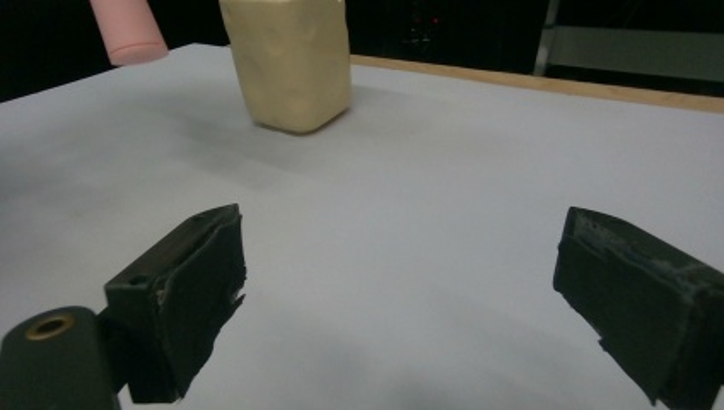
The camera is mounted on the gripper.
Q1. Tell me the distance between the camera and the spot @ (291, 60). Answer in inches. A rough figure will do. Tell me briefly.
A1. Close to 11 in.

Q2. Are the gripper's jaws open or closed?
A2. Open

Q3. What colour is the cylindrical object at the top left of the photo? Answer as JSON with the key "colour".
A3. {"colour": "pink"}

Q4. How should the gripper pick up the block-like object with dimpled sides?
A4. Line the jaws up on opposite sides of it and close them gently until the grip is firm.

